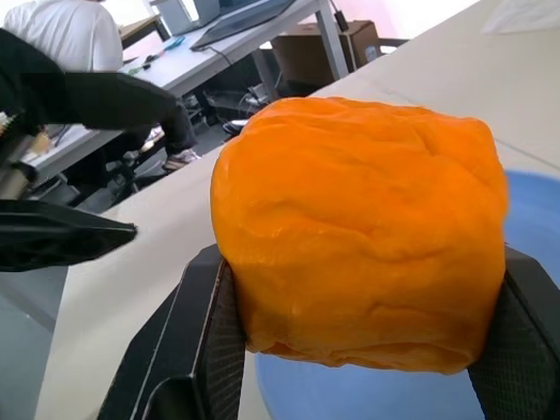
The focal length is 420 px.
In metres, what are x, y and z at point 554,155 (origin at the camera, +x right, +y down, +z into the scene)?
(0.195, -0.038, 0.298)

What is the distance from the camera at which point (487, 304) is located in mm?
69

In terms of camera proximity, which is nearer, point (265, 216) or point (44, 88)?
point (265, 216)

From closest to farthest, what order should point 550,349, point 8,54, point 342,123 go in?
point 550,349 → point 342,123 → point 8,54

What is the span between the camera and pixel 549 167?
0.952ft

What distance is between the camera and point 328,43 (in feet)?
4.59

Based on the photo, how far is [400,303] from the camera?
0.07 meters

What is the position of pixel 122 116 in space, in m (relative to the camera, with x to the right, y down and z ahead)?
(-0.072, -0.043, 0.194)

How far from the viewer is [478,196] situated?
7.0 cm

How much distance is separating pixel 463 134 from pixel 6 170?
0.585ft

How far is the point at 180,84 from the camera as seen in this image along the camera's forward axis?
1196 mm

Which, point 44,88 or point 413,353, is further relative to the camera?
point 44,88

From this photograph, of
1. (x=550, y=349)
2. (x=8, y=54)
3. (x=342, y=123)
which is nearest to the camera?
(x=550, y=349)

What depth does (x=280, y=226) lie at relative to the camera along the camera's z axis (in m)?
0.07

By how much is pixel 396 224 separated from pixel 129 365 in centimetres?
4.6

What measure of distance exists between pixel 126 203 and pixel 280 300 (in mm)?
551

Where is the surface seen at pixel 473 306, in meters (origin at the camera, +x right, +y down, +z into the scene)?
(0.032, 0.016, 0.069)

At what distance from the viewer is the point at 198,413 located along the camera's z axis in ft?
0.20

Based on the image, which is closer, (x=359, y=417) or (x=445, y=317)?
(x=445, y=317)

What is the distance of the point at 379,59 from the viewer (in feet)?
1.93

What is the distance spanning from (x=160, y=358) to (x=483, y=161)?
0.06m
